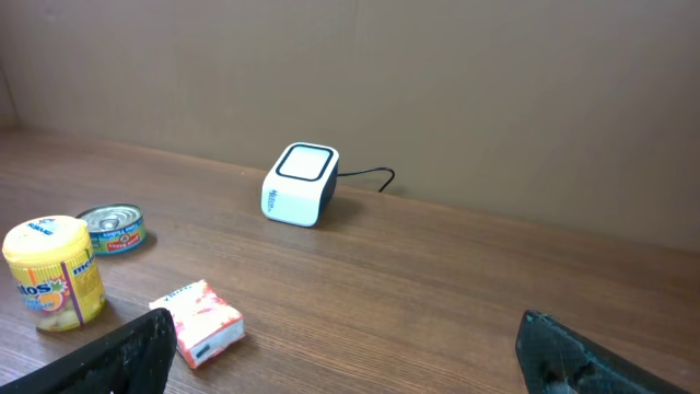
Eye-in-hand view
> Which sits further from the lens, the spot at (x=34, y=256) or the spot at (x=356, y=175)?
Depth comparison of the spot at (x=356, y=175) and the spot at (x=34, y=256): the farther is the spot at (x=356, y=175).
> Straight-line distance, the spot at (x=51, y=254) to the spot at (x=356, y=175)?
Straight-line distance, the spot at (x=51, y=254) to the spot at (x=356, y=175): 46.3 cm.
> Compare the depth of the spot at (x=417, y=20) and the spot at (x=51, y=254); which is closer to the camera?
Between the spot at (x=51, y=254) and the spot at (x=417, y=20), the nearer to the camera turns out to be the spot at (x=51, y=254).
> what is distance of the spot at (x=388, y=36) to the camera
The z-distance from the camera to the spot at (x=388, y=36) is 55.4 cm.
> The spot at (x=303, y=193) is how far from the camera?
The camera sees the spot at (x=303, y=193) at a depth of 49.7 cm.
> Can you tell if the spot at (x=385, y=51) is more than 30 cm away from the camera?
yep
